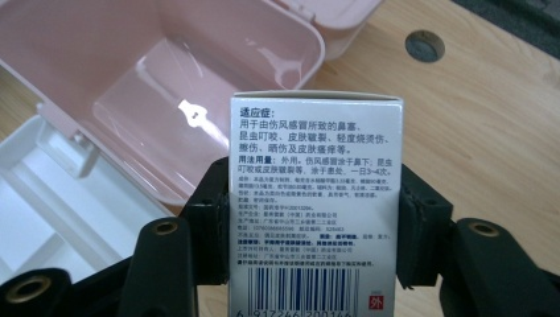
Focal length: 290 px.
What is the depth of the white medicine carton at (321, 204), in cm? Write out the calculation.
Real span ~ 4.6 cm
Endpoints: (231, 204), (396, 204)
Span in pixels = 396 - 231 = 165 px
Distance from the camera = focal length * real span / span in pixels = 290 * 4.6 / 165 = 8.1 cm
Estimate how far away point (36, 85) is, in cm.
25.0
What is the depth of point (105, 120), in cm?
31.3
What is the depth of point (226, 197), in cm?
7.8
